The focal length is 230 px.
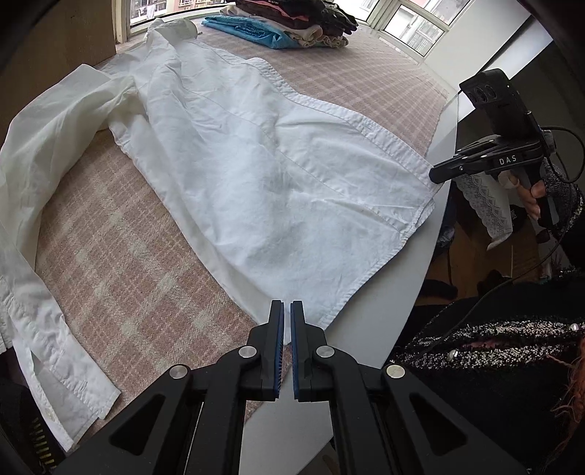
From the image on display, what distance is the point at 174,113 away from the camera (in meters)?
0.156

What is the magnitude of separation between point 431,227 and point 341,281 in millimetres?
165

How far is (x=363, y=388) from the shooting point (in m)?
0.056

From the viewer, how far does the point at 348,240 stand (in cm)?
18.2

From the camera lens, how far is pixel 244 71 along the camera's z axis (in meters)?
0.217

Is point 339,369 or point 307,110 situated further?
point 307,110

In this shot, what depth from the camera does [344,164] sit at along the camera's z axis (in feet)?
0.674

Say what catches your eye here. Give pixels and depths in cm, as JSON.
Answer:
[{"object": "pink plaid tablecloth", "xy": [128, 255], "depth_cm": 13.5}, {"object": "white button-up shirt", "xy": [255, 175], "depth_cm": 16.4}]

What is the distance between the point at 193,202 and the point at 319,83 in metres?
0.283

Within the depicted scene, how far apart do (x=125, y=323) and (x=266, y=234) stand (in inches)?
4.80

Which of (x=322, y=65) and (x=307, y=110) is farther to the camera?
(x=322, y=65)

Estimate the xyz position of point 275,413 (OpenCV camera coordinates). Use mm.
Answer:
(-11, 123, 132)

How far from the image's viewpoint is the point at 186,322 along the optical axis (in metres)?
0.136

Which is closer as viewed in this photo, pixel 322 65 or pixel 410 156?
pixel 410 156

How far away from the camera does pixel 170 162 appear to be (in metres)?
0.148

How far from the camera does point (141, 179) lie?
15.5 cm

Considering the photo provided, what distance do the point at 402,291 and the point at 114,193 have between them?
0.916 feet

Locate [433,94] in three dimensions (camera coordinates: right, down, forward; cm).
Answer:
(47.2, -50.5, 50.0)
